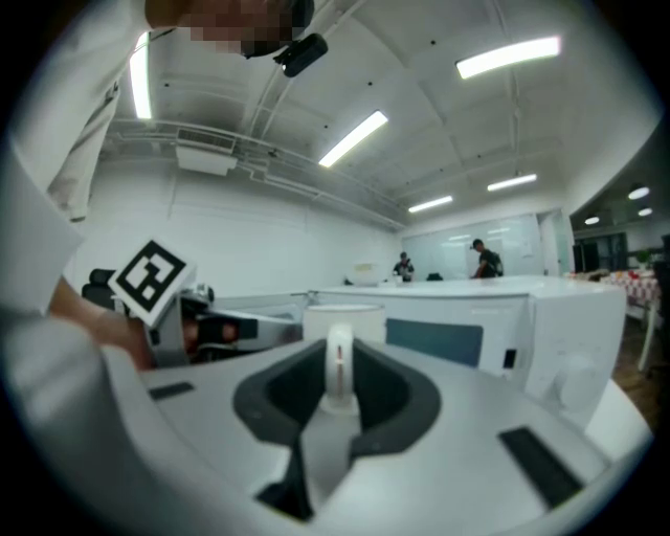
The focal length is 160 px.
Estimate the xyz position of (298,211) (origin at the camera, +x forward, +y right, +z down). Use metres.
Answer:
(3.502, -0.905, -1.216)

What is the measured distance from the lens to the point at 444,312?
16.2 cm

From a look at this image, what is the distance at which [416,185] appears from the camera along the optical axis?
14.017ft

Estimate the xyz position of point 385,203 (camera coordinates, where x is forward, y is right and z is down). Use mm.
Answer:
(4862, 1572, -1991)

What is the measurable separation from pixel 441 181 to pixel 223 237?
5.511 meters

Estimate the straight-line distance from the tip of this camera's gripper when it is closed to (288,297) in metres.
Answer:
0.201

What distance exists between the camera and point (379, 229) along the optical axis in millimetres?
5173

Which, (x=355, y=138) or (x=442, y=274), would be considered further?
(x=442, y=274)

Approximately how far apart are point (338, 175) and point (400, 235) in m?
3.368

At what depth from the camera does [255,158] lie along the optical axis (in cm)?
230.8

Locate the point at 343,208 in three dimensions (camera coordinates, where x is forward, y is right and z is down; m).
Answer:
(4.198, 0.167, -1.528)

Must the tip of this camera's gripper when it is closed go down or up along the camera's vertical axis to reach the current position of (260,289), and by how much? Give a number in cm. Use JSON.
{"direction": "down", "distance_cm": 43.9}

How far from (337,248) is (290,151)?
246.8cm

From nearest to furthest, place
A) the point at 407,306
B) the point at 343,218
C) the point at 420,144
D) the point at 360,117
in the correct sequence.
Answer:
the point at 407,306
the point at 360,117
the point at 420,144
the point at 343,218

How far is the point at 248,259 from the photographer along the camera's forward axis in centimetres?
278.6

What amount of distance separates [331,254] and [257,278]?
1837 mm

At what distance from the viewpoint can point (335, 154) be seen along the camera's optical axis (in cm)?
212.5

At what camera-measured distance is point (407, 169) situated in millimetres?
3696

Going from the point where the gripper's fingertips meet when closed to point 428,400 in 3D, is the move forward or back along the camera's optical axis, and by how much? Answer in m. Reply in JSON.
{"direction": "back", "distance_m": 0.059}

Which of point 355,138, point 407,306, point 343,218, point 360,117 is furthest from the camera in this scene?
point 343,218

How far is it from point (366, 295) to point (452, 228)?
557.3 centimetres

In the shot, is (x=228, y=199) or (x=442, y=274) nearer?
(x=228, y=199)

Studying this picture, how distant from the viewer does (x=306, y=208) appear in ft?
11.869

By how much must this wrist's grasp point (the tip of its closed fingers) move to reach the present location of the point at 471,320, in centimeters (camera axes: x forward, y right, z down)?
(3.4, 15.8, 1.1)

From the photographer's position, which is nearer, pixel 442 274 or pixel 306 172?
pixel 306 172

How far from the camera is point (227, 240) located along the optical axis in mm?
2576

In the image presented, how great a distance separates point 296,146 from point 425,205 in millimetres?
3633
